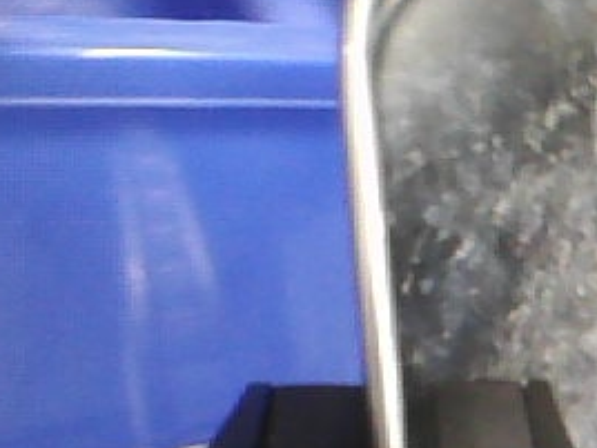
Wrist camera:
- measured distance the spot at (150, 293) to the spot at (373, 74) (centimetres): 19.7
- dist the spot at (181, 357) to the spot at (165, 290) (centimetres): 3.2
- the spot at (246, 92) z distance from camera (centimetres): 29.6
